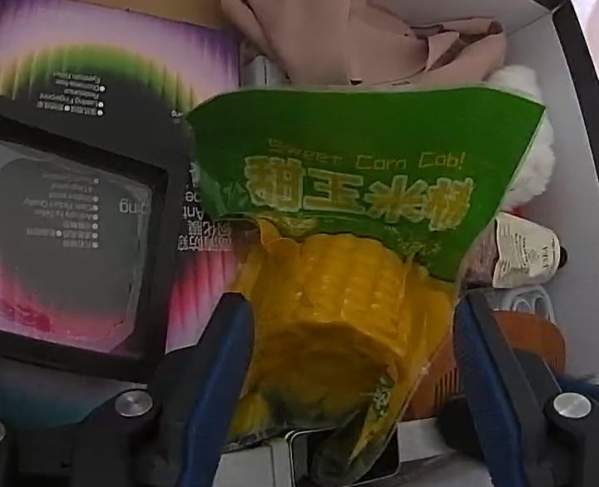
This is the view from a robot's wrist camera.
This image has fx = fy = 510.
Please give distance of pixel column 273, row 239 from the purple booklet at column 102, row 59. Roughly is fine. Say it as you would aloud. Three inches.
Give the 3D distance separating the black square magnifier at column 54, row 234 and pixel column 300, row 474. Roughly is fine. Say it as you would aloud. Four inches.
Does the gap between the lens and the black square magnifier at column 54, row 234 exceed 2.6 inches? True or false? True.
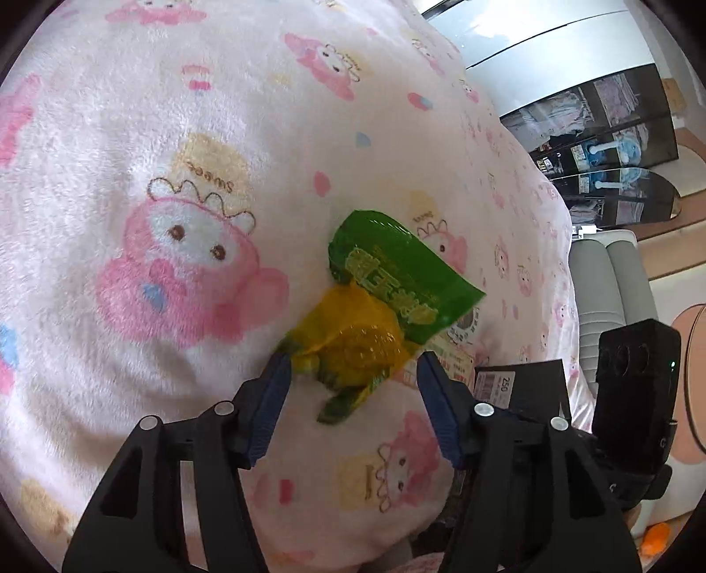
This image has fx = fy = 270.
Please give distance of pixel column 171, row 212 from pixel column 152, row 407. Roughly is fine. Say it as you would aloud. Three inches.
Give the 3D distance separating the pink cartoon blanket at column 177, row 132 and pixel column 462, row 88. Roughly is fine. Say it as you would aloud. Twenty-six inches.
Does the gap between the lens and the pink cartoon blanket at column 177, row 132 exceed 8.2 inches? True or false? False.
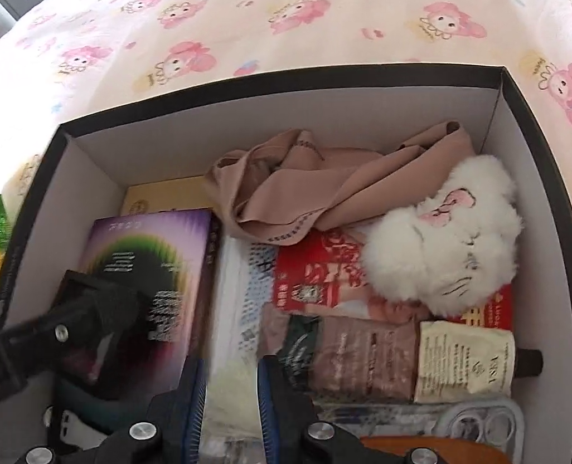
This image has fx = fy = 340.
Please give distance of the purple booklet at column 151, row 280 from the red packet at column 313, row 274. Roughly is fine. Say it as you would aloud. Four inches.
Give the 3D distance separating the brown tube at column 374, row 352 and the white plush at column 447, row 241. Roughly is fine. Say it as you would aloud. Two inches.
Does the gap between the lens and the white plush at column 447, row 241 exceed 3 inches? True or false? True.
